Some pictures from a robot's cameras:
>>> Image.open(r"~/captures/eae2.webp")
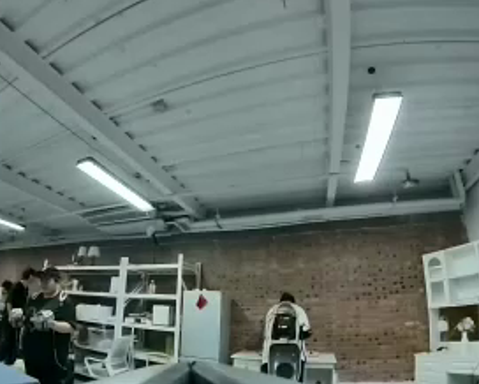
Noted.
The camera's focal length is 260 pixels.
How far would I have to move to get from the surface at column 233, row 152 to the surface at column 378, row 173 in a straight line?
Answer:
6.1 feet
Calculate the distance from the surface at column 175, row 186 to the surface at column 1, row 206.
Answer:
12.1 feet
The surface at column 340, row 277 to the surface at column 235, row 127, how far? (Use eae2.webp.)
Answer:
8.0 feet
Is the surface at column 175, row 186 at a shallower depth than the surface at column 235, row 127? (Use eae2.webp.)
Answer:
no
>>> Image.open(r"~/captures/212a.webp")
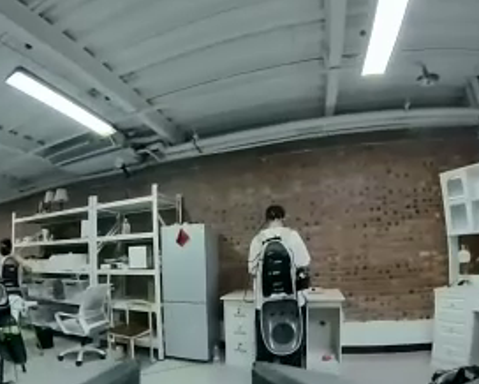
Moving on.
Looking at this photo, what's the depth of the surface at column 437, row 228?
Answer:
9.0 feet
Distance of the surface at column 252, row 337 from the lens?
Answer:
8.0 feet
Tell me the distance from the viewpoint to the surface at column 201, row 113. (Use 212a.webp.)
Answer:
10.7 feet
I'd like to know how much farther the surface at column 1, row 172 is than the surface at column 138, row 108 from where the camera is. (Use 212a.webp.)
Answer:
3.5 feet
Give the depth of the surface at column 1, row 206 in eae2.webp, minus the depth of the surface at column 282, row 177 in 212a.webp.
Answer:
1.7 feet
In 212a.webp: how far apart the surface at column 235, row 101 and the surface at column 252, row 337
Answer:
8.5 feet
